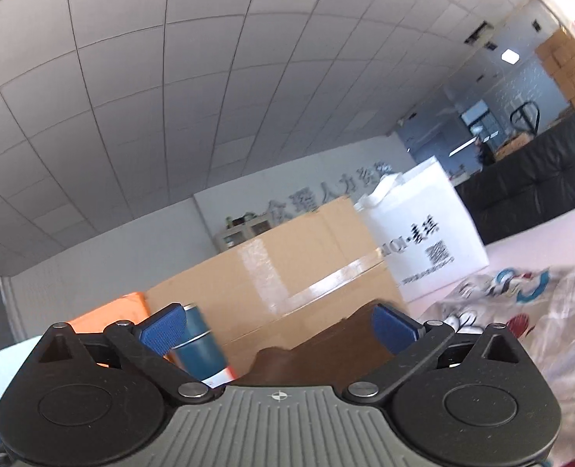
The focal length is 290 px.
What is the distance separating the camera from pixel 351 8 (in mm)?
1832

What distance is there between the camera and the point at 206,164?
10.979 feet

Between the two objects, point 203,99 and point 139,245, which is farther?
point 139,245

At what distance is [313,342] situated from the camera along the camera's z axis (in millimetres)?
285

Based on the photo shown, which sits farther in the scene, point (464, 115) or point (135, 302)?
point (464, 115)

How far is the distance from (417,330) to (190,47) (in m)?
2.15

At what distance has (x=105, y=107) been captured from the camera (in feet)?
5.50

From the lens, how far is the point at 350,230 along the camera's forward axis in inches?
19.81

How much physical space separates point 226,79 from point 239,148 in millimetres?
1286

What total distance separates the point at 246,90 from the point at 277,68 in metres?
0.36

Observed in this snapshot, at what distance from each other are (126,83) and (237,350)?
200.6 centimetres

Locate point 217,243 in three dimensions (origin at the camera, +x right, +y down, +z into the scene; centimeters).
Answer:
(-91.3, 12.6, 370.4)

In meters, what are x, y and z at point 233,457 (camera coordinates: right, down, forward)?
(-0.009, 0.039, 0.038)

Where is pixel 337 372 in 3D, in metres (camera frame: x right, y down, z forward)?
(0.042, 0.114, 0.218)

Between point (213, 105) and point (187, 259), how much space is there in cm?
208.7

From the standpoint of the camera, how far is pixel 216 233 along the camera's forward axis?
3.80m

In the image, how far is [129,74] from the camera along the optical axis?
60.99 inches

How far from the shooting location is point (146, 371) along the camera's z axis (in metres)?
0.06

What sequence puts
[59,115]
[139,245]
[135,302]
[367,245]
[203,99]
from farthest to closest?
[139,245] > [203,99] > [59,115] > [367,245] > [135,302]

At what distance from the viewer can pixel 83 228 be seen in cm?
302.8

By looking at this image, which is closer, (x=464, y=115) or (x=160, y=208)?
(x=160, y=208)

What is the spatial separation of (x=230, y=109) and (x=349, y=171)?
277.7cm

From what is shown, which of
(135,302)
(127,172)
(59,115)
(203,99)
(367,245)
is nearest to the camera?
(135,302)
